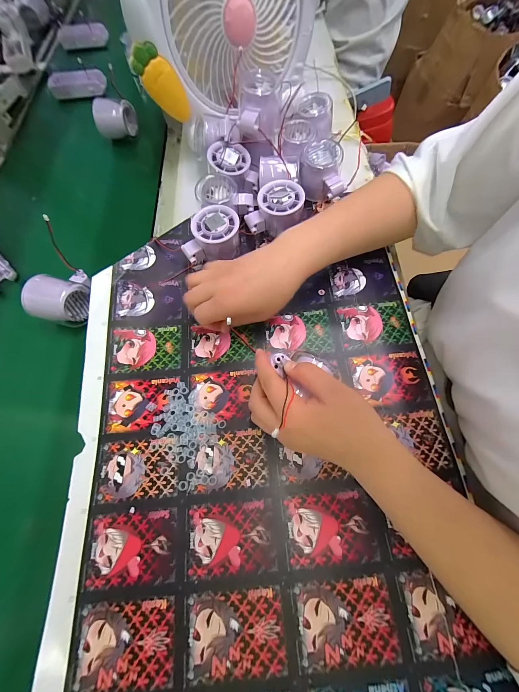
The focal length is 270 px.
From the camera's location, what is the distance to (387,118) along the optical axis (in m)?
0.942

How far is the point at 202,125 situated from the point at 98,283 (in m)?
0.272

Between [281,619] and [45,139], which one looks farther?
[45,139]

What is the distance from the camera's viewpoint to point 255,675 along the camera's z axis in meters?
0.211

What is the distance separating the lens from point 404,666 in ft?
0.690

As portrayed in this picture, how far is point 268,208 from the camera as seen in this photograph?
0.335 metres

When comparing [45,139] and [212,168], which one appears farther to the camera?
[45,139]

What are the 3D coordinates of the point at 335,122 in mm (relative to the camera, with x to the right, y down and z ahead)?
(134, -396, 471)

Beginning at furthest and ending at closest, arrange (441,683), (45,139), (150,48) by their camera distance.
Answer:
(45,139) → (150,48) → (441,683)

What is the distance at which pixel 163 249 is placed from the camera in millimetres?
366

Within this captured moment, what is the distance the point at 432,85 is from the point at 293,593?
180.5 cm

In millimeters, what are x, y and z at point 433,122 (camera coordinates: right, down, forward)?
(764, -983, 1169)

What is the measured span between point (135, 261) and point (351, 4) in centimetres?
92.5

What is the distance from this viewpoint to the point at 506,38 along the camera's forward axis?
0.945 m

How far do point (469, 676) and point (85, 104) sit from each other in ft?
3.235

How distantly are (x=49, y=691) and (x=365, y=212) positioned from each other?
0.511m

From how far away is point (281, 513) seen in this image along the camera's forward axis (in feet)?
0.832

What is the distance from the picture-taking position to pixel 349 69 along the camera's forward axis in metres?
0.775

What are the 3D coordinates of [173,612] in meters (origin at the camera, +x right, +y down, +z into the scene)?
(-0.074, 0.229, 0.229)

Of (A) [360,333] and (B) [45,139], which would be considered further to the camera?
(B) [45,139]

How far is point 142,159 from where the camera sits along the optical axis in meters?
0.528

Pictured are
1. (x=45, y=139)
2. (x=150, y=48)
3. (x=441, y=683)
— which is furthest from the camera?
(x=45, y=139)

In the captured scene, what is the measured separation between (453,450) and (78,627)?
38.1 centimetres
